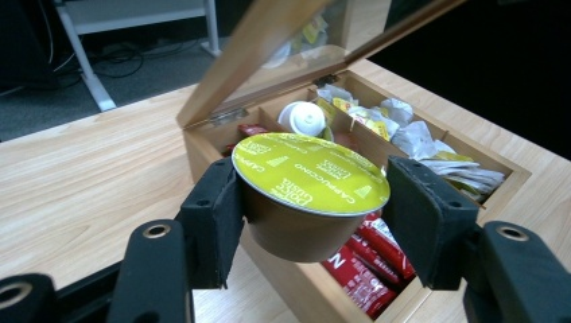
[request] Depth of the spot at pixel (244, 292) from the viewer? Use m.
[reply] 0.242 m
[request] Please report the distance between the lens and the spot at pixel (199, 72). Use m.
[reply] 1.764 m
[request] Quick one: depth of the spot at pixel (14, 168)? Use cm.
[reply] 31.4 cm
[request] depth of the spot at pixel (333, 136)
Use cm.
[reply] 29.1 cm
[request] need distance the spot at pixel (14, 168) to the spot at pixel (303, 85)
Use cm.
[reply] 32.9 cm
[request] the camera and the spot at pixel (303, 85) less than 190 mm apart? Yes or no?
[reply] no
